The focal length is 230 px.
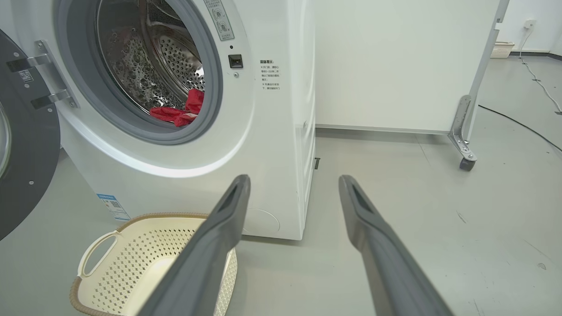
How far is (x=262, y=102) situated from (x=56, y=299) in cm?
66.8

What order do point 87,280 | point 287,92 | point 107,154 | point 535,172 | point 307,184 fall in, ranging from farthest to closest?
point 535,172, point 307,184, point 107,154, point 87,280, point 287,92

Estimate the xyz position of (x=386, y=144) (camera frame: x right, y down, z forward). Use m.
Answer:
(0.452, -0.057, 0.970)

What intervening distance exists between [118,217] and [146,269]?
0.684 ft

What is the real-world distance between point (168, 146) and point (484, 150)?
114.2cm

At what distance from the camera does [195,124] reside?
1.425 feet

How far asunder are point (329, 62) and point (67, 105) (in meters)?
0.77

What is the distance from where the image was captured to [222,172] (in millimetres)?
470

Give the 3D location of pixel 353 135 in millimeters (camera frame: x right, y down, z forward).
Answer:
(336, -106, 1052)

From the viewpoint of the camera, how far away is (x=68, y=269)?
0.57 metres

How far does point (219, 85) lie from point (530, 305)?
762mm

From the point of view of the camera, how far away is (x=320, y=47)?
811mm

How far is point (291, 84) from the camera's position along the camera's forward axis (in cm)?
34.6

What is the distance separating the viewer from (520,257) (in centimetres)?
51.6

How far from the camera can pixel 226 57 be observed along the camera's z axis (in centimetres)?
35.7

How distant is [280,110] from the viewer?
14.61 inches

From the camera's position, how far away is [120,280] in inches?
18.88

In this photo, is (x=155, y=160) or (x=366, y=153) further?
(x=366, y=153)

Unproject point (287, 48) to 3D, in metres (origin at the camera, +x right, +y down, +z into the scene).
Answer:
(0.008, -0.154, 0.318)

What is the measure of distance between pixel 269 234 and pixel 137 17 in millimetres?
710

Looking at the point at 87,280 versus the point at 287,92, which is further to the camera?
the point at 87,280

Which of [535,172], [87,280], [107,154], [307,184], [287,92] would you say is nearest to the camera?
[287,92]

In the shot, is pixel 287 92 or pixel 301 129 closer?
pixel 287 92
